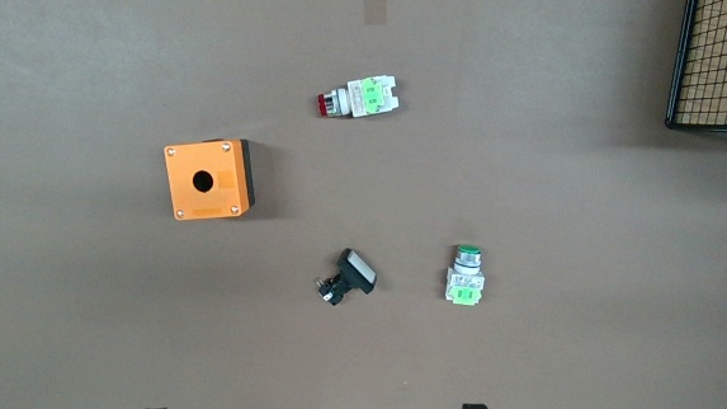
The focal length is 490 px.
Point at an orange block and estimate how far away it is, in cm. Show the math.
Pixel: (209, 173)
Edge pixels: (205, 142), (214, 218)
Size in pixels = √((214 - 205)² + (218 - 142)²) = 77 px
True size ≈ 7.7 cm
Distance from the camera = focal length · true size / size in pixels = 490 · 7.7 / 77 = 49.0 cm
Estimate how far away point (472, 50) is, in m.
0.520
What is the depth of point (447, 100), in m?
0.533
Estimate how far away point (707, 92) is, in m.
0.515
